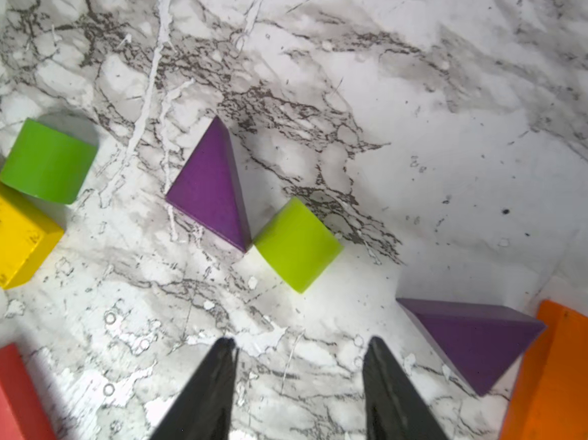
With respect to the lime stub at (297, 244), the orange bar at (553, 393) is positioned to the right in the frame.
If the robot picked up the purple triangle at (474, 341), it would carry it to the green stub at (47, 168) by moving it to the left in the frame.
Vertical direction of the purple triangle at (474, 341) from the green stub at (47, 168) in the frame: down
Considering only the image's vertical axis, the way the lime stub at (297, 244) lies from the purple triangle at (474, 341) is up.
